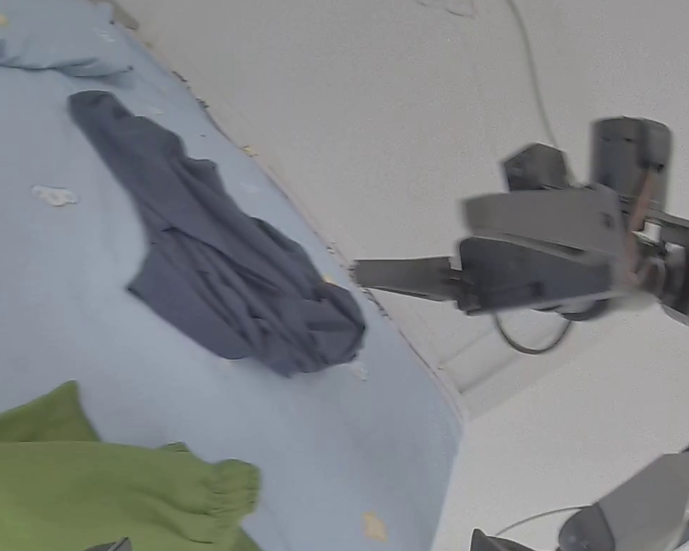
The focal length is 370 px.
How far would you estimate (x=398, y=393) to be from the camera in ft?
1.842

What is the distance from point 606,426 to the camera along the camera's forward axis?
2.015 feet

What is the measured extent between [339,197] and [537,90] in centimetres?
45.0

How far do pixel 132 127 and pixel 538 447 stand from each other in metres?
0.920

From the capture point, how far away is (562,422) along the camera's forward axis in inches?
25.62

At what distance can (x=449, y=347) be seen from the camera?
0.743 meters

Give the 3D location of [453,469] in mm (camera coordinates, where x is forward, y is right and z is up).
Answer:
(527, 182, -301)

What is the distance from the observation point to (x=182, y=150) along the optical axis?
520 mm

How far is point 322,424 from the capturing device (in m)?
0.377

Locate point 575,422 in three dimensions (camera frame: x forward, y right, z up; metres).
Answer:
(0.639, 0.472, -0.268)

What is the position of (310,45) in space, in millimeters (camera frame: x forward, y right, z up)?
(810, -66, 537)

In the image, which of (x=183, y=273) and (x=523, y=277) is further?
(x=183, y=273)

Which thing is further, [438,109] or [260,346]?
[438,109]

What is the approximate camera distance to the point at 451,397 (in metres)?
0.702

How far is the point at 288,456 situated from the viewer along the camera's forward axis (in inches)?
12.18

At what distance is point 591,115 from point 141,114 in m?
0.813

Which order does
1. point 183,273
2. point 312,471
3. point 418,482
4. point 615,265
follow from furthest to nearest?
point 418,482 → point 183,273 → point 312,471 → point 615,265

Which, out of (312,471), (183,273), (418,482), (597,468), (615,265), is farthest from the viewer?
(597,468)

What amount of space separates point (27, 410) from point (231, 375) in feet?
0.624

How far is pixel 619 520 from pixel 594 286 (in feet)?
0.882

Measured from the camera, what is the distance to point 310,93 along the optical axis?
823mm

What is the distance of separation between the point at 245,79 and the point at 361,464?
919 mm

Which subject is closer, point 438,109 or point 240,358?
point 240,358
